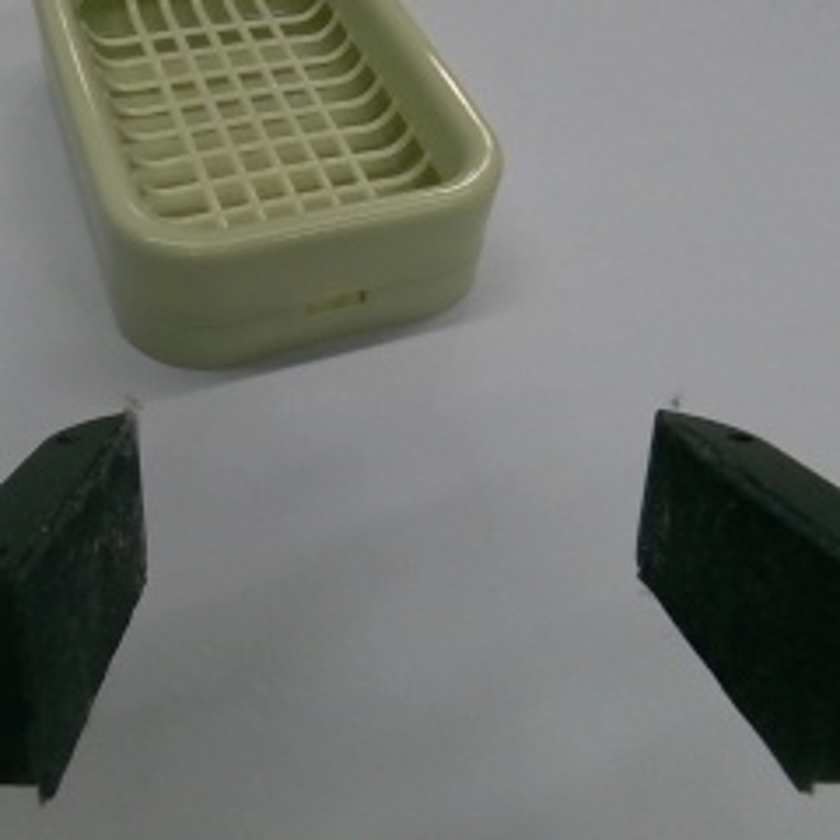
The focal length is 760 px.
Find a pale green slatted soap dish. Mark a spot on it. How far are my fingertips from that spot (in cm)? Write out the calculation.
Where the fingertips would meet: at (380, 470), depth ~ 11.4 cm
Pale green slatted soap dish: at (285, 152), depth ~ 18.0 cm
Ahead = object depth - fingertip depth = 18.0 - 11.4 = 6.6 cm
Right of the fingertips ~ -1.7 cm
Down from the fingertips ~ -7.1 cm
Distance = sqrt(ahead**2 + right**2 + down**2) = sqrt(6.6**2 + (-1.7)**2 + (-7.1)**2) = 9.8 cm
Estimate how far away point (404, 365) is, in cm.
16.7
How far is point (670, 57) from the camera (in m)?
0.241
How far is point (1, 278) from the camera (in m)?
0.171
